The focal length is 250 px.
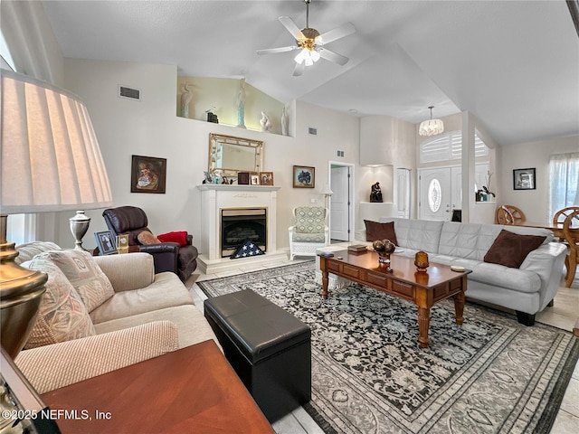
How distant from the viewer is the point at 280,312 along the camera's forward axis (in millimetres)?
1553

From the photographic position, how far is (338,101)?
232 inches

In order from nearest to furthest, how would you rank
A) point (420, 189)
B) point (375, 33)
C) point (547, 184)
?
1. point (375, 33)
2. point (547, 184)
3. point (420, 189)

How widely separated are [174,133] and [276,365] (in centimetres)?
421

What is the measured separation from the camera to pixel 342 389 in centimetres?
155

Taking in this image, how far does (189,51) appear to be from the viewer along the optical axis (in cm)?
384

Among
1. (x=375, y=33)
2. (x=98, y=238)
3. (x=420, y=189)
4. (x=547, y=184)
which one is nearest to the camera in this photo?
(x=98, y=238)

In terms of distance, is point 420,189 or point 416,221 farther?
point 420,189

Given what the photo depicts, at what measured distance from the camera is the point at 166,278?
2.19 m

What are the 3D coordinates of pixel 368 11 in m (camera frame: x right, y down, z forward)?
(1.03, -2.69, 3.24)

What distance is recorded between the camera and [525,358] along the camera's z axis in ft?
5.98

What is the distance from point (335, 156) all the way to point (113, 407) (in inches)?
252

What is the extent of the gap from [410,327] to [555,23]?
350 centimetres

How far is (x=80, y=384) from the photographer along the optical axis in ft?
2.38

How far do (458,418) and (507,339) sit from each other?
1154mm

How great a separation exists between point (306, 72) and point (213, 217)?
3.18 meters

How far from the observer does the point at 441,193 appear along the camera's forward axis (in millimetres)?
7047

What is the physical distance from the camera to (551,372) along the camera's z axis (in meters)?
1.68

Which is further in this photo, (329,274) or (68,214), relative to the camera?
(68,214)

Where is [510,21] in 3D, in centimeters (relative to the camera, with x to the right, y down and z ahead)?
(246, -218, 276)

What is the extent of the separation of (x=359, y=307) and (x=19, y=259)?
105 inches

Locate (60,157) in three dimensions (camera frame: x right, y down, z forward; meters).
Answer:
(-0.51, -0.13, 0.55)

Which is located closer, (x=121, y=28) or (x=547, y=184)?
(x=121, y=28)
